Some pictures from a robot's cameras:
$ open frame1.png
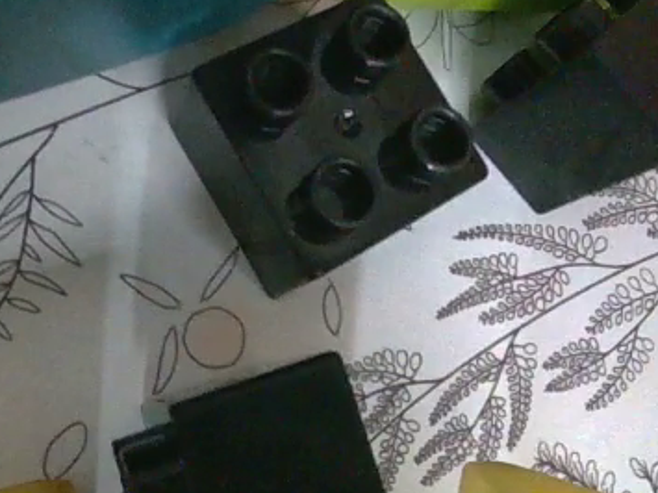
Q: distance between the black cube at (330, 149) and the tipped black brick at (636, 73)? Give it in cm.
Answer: 4.2
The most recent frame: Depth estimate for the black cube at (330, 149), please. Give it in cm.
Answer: 9.6
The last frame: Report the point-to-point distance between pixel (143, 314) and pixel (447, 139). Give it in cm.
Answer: 4.9
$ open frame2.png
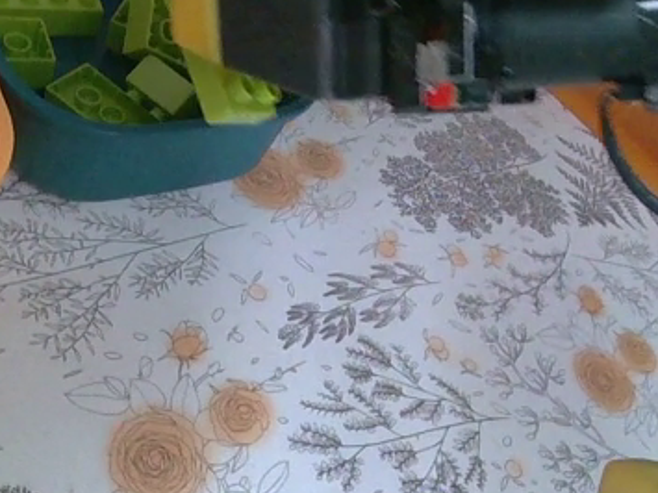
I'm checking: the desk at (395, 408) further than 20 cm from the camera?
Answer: Yes.
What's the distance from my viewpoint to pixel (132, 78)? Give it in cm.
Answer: 35.4
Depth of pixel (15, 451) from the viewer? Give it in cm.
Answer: 25.7
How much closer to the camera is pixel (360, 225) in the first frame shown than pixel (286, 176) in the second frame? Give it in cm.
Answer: 31.3
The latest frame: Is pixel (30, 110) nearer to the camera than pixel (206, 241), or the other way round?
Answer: pixel (30, 110)
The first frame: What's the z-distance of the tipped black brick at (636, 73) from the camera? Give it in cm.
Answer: 9.9
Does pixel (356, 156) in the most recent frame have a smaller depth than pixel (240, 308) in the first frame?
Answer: No.
